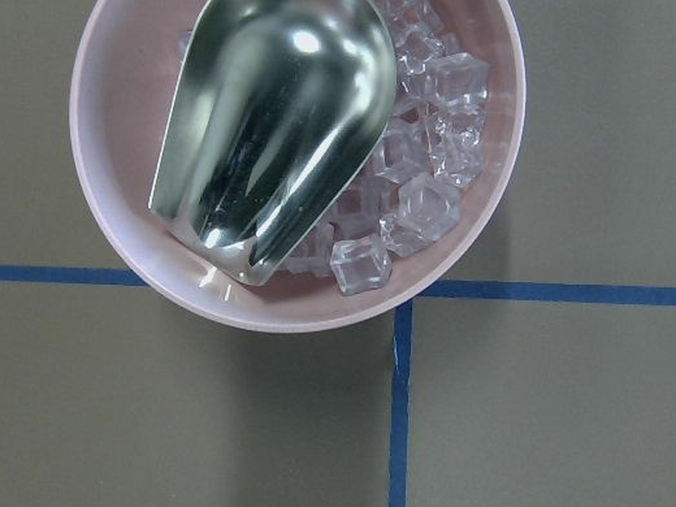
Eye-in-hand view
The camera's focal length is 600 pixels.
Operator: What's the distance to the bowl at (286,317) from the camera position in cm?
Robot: about 27.2 cm
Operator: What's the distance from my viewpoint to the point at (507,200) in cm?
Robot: about 33.5 cm
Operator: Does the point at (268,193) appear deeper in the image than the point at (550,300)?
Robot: no
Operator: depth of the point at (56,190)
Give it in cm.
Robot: about 38.5 cm
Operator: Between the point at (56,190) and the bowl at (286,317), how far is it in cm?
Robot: about 20.2 cm
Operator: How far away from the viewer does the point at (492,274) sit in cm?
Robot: about 33.4 cm
